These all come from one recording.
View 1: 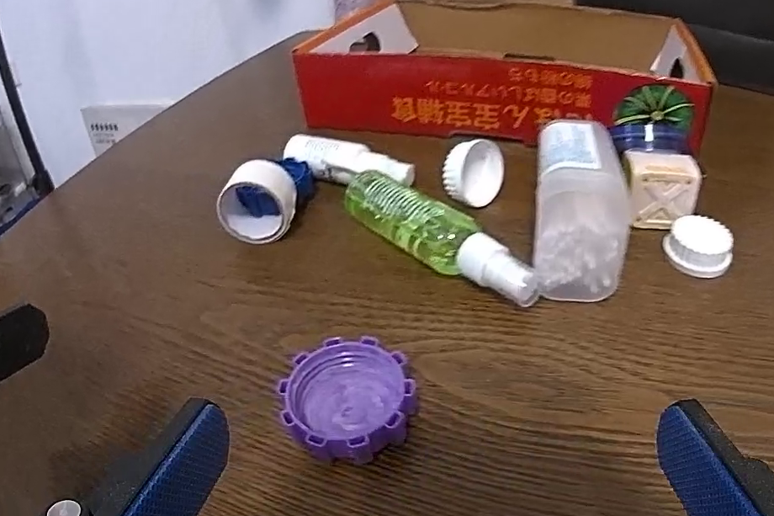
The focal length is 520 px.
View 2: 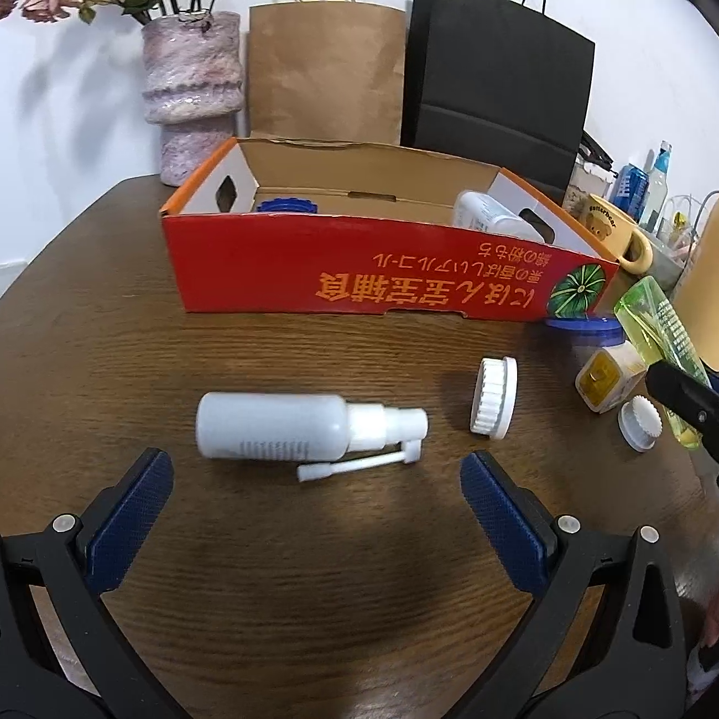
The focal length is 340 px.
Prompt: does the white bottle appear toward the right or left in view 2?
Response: Left

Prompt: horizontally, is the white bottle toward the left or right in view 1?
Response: Right

